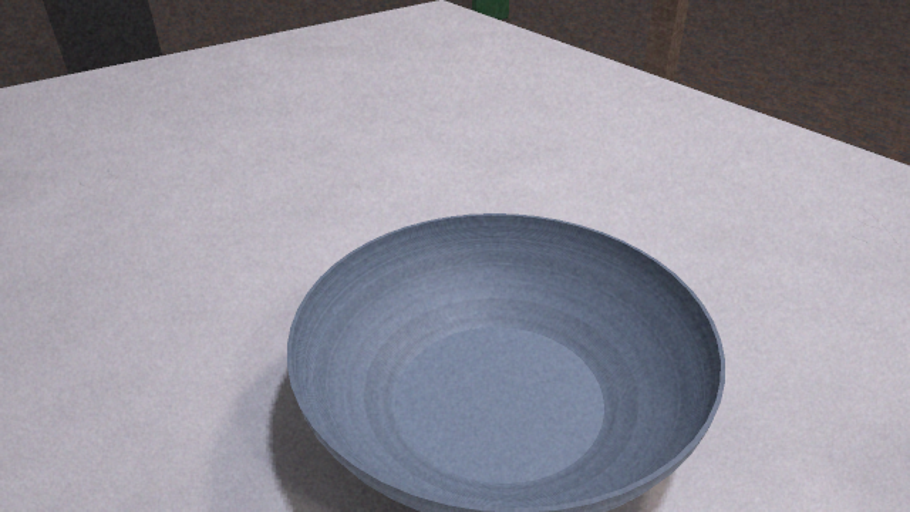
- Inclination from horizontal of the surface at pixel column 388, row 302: 40 degrees
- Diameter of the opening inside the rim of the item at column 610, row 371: 168 mm
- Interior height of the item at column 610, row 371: 41 mm
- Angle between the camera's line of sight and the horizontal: 35 degrees
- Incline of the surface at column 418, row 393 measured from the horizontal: 0 degrees
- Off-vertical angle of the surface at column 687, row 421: 38 degrees
